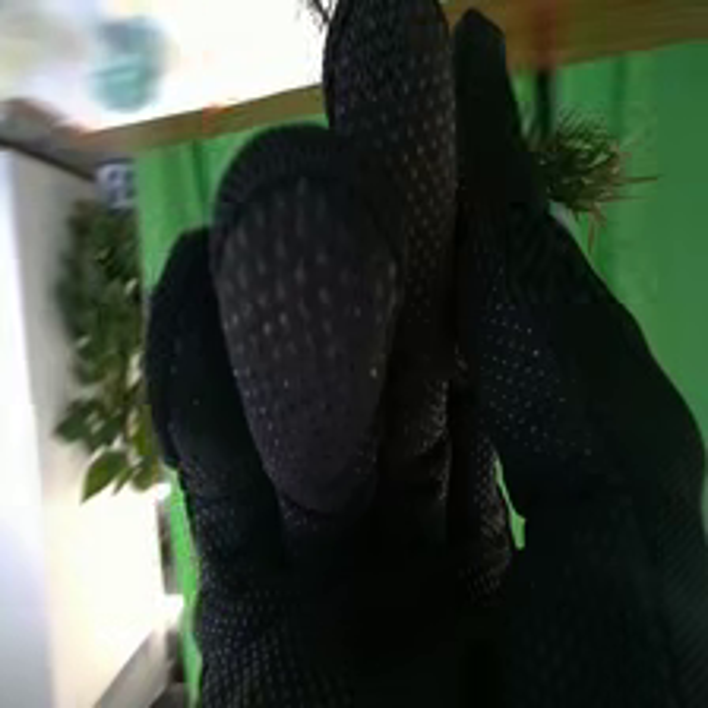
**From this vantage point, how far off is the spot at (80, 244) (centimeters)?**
250.4 cm

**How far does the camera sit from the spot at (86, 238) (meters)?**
2.506 m

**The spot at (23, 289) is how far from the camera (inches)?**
88.9 in

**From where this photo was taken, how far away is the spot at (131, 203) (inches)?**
100.2 in

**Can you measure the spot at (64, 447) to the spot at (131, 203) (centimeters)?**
106.2 cm

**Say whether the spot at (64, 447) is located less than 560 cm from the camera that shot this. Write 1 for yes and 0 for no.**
1

